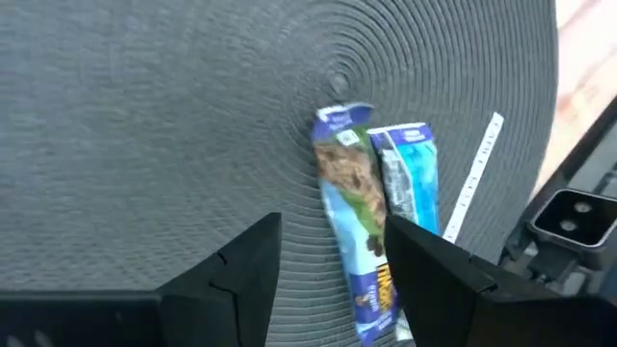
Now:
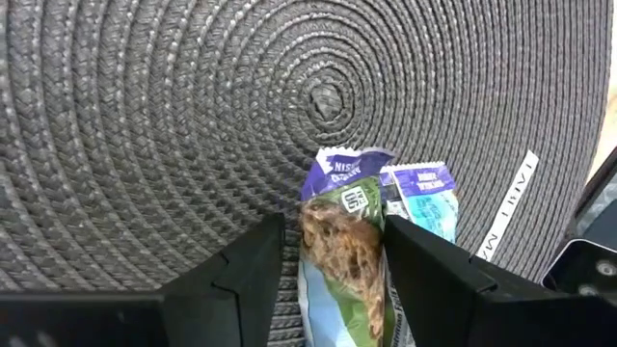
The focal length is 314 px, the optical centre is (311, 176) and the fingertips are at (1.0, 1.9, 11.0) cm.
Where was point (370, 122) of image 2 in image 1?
[370, 97]
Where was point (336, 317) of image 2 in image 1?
[352, 217]
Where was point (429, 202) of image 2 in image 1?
[414, 149]
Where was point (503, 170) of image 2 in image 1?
[476, 127]
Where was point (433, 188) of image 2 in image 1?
[417, 139]
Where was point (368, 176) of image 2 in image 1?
[358, 124]
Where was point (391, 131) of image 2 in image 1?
[385, 102]
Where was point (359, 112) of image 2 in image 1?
[362, 91]
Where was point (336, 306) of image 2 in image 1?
[351, 209]
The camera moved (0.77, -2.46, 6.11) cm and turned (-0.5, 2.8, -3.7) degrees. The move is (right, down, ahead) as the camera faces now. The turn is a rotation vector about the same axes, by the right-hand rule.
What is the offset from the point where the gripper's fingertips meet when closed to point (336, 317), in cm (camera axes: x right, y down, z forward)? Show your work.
In image 1: (352, 217)
Lens distortion: small
Corrected for the turn = (352, 217) rotated by (0.5, -2.8, 3.7) degrees = (334, 216)
Parallax in y = 216 - 317 = -101 px
Pixels from centre = 216 - 176 = 40 px
Depth = (focal length · move down - pixels from centre · move ahead) / parallax = (314 · (-2.46) - 40 · 6.11) / (-101) = (-772.44 - 244.4) / (-101) = -1016.84 / (-101) = 10.1 cm
Right of the camera = (x - centre x) · depth / focal length = (336 - 311) · 10.1 / 314 = 0.8 cm
Down from the camera = (y - centre y) · depth / focal length = (317 - 176) · 10.1 / 314 = 4.5 cm
Offset = (right, down, depth) - fingertips = (0.8, 4.5, 10.1) - (1.0, 1.9, 11.0) = (-0.2, 2.6, -0.9) cm
Between the fingers? no
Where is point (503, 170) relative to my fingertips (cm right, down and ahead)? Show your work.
In image 1: (476, 127)
Lens distortion: small
Corrected for the turn = (476, 127) rotated by (0.5, -2.8, 3.7) degrees = (460, 135)
Parallax in x = 460 - 503 = -43 px
Pixels from centre = 460 - 311 = 149 px
Depth = (focal length · move right - pixels from centre · move ahead) / parallax = (314 · 0.77 - 149 · 6.11) / (-43) = (241.78 - 910.39) / (-43) = -668.61 / (-43) = 15.5 cm
Right of the camera = (x - centre x) · depth / focal length = (503 - 311) · 15.5 / 314 = 9.5 cm
Down from the camera = (y - centre y) · depth / focal length = (170 - 176) · 15.5 / 314 = -0.3 cm
Offset = (right, down, depth) - fingertips = (9.5, -0.3, 15.5) - (1.0, 1.9, 11.0) = (8.5, -2.2, 4.5) cm
Between the fingers? no
